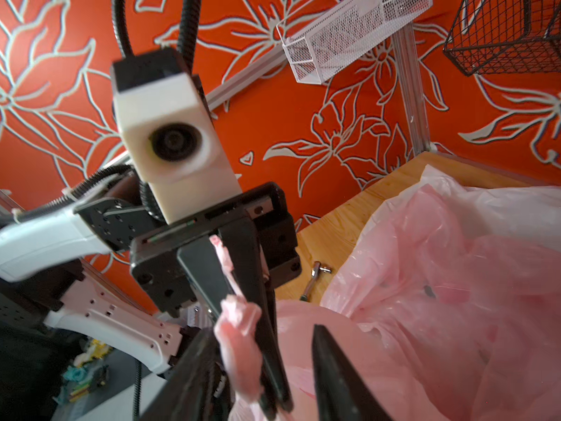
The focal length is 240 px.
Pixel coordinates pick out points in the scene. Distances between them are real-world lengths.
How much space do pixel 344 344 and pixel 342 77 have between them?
605mm

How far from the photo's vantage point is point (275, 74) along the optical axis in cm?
57.9

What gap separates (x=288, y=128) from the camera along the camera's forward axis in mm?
644

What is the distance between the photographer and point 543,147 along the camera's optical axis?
49.3 centimetres

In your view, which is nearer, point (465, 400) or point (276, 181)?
point (465, 400)

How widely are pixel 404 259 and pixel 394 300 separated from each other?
0.072 meters

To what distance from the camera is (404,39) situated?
24.07 inches

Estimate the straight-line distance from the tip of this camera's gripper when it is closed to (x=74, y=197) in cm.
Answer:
29.6

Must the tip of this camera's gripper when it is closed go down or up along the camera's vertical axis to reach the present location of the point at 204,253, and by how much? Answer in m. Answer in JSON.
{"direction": "up", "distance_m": 0.028}

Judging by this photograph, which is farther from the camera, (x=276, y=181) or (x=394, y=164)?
(x=394, y=164)

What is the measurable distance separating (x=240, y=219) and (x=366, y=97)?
0.667 metres

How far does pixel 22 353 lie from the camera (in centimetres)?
110.5

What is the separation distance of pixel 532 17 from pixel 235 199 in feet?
1.825

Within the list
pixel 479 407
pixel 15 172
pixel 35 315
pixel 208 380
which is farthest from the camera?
pixel 15 172

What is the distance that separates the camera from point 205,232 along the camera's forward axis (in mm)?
135

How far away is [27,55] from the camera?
0.424 metres

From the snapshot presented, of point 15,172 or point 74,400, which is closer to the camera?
point 15,172

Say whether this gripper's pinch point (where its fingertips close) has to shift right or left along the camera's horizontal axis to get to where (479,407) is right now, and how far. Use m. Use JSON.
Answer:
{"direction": "right", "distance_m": 0.252}

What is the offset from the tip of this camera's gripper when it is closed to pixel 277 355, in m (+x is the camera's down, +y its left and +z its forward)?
(0.006, -0.005, 0.000)

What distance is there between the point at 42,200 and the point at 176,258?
662mm

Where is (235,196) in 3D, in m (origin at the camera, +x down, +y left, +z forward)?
(-0.009, 0.031, 0.157)

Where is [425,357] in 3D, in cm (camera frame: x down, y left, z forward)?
(20.9, -21.9, 38.1)

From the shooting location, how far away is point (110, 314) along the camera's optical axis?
0.357m

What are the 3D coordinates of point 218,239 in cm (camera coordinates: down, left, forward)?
(1.4, 3.4, 12.7)

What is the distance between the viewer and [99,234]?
10.37 inches

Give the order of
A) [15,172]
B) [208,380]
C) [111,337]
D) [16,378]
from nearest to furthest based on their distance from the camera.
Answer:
[208,380] < [111,337] < [15,172] < [16,378]

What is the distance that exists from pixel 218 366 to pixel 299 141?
54.3 centimetres
